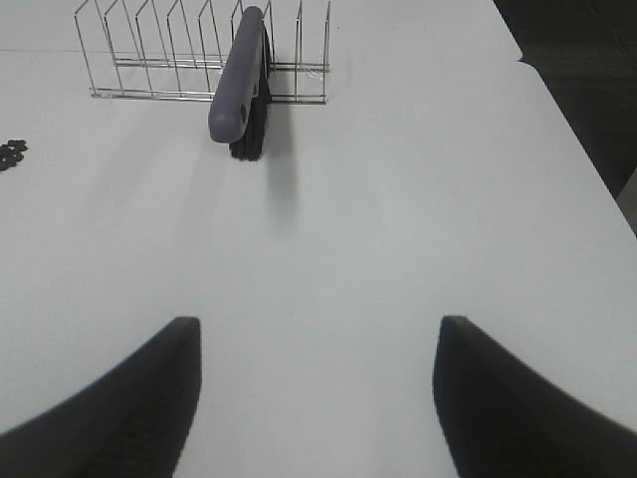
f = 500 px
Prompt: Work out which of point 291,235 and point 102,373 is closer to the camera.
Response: point 102,373

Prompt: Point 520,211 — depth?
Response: It's roughly 506 mm from the lens.

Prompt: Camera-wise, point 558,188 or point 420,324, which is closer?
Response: That would be point 420,324.

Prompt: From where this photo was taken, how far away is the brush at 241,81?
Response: 432 mm.

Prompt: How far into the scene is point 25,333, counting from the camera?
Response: Its depth is about 399 mm.

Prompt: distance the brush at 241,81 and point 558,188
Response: I get 346 mm.

